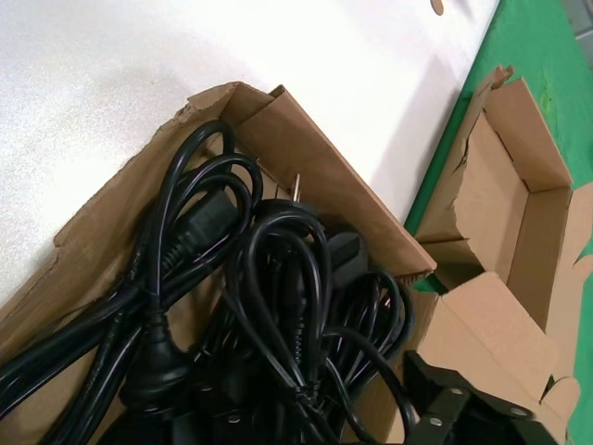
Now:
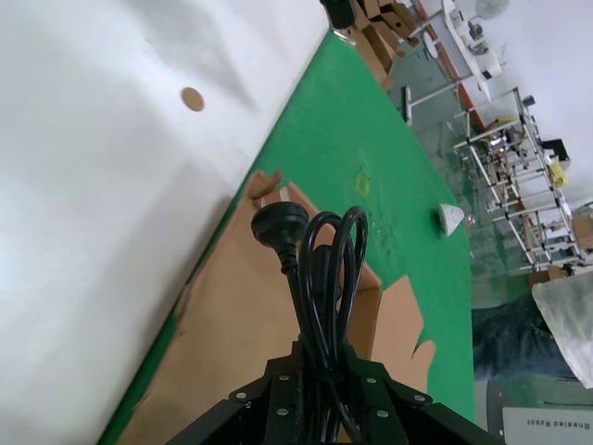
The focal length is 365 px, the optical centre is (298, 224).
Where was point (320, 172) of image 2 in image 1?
hidden
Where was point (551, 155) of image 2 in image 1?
out of view
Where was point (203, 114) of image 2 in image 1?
[443, 18]
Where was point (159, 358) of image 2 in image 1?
[429, 193]
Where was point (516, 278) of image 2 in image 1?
out of view
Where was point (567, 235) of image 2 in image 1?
out of view
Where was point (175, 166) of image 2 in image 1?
[428, 58]
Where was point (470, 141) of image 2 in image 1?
out of view
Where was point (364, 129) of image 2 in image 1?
[548, 52]
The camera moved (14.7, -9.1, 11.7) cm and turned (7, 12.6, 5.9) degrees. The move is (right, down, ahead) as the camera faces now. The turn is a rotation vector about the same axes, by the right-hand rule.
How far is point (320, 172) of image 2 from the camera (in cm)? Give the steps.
In image 1: hidden, so can't triangulate
Depth by eye: about 49.2 cm
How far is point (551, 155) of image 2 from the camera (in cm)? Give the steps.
In image 1: out of view, so can't triangulate
Depth by eye: about 407.1 cm
